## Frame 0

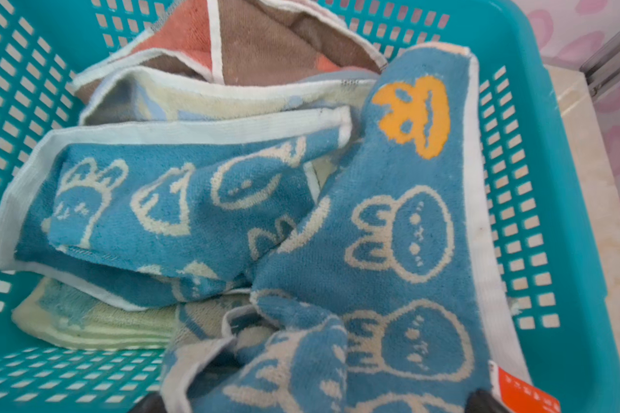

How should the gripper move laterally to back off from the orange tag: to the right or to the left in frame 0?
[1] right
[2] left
[2]
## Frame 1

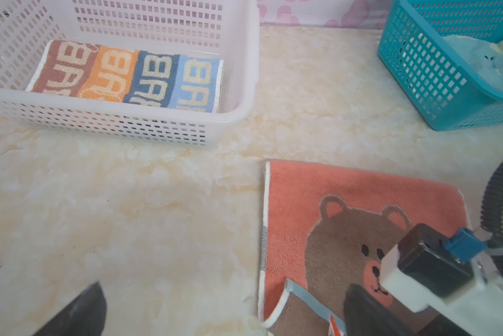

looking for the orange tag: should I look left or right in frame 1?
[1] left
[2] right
[2]
